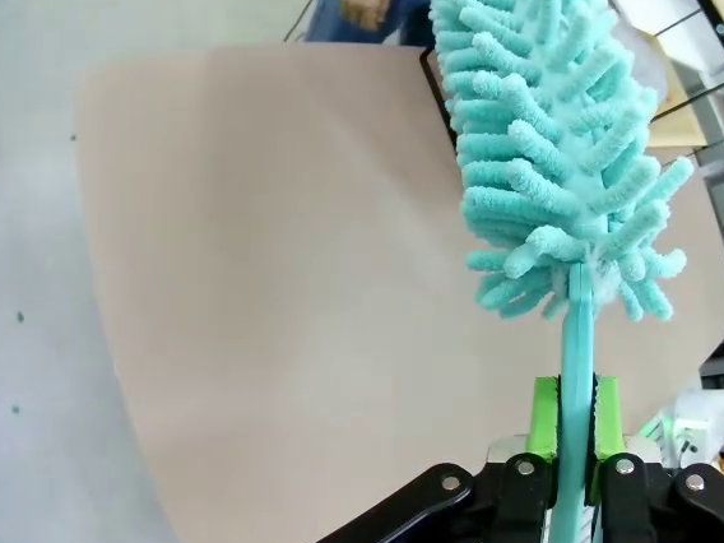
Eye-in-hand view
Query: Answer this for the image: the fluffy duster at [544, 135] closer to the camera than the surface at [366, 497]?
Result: Yes
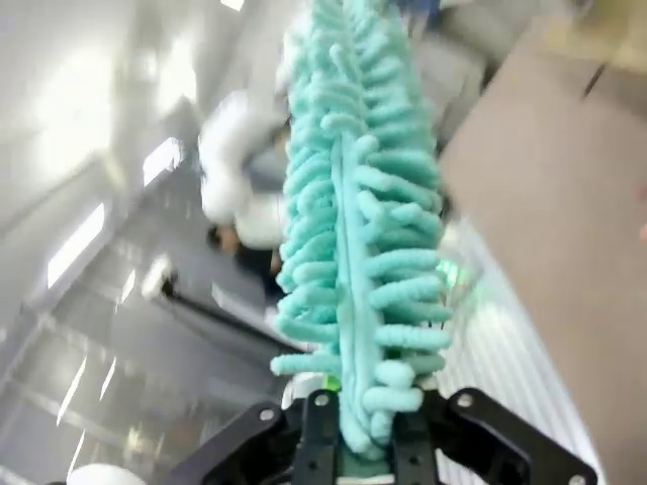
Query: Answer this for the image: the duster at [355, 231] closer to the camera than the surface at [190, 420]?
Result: Yes
